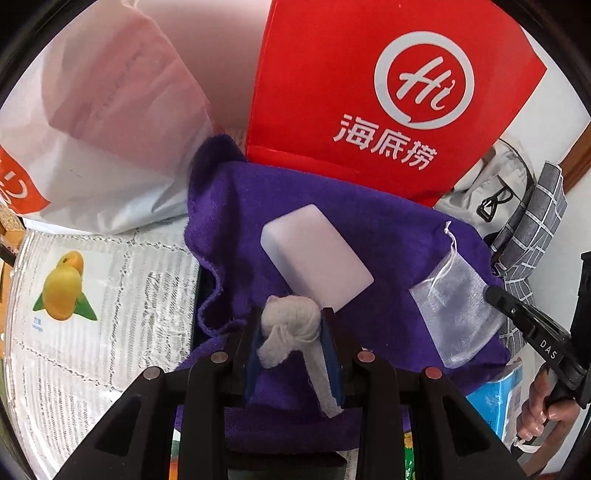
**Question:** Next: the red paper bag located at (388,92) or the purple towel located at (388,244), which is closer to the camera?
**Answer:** the red paper bag

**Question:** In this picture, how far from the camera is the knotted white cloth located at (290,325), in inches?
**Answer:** about 4.2 in

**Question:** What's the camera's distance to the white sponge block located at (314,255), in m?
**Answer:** about 0.161 m

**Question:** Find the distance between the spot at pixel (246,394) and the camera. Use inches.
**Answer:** about 2.6 in

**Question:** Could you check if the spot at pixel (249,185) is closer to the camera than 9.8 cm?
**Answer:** no

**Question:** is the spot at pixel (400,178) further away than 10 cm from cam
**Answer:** yes

